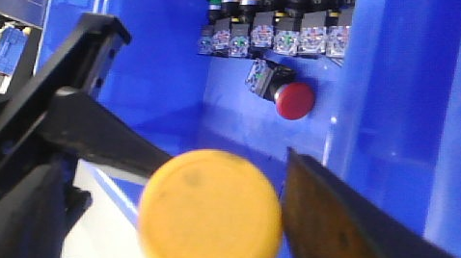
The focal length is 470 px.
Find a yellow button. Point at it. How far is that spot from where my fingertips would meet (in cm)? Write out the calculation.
Where the fingertips would meet: pixel (176, 196), depth ≈ 11.7 cm
Yellow button: pixel (210, 230), depth ≈ 11.2 cm
Ahead = object depth - fingertip depth = 11.2 - 11.7 = -0.5 cm
Right of the fingertips ≈ 0.8 cm
Down from the fingertips ≈ 0.7 cm
Distance = sqrt(ahead^2 + right^2 + down^2) = sqrt((-0.5)^2 + 0.8^2 + 0.7^2) = 1.2 cm
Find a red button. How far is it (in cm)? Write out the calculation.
Pixel: (296, 96)
Opposite edges: (276, 101), (313, 101)
Apparent span = 313 - 276 = 37 px
True span ≈ 3.5 cm
Distance from the camera = focal length * true span / apparent span = 470 * 3.5 / 37 = 44.5 cm
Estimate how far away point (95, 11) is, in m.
0.629
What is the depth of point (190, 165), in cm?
12.0
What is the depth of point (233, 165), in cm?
11.9
